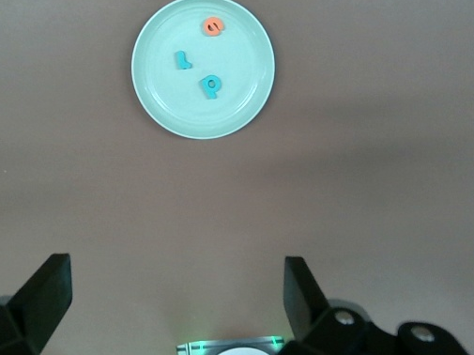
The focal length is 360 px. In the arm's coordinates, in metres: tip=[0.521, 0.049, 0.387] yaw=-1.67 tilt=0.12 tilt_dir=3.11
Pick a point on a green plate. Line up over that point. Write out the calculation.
Green plate: at (174, 101)
Going straight down, the gripper lands at: (192, 110)
Offset right in the image ≈ -0.028 m
Offset up in the image ≈ 0.014 m
Image right, in the arm's axes = (cos(yaw), sin(yaw)) = (cos(-1.67), sin(-1.67)) = (-0.099, -0.995)
Image up, in the arm's axes = (-sin(yaw), cos(yaw)) = (0.995, -0.099)
Move = offset right × image right + offset up × image up = -0.028 × (-0.099, -0.995) + 0.014 × (0.995, -0.099) = (0.017, 0.026) m
New position = tip + move = (0.521, 0.049) + (0.017, 0.026) = (0.538, 0.075) m
Length of the move = √(0.017² + 0.026²) = 0.031 m
Lined up to begin with (within 0.02 m)? 0.031 ≥ 0.02, so no
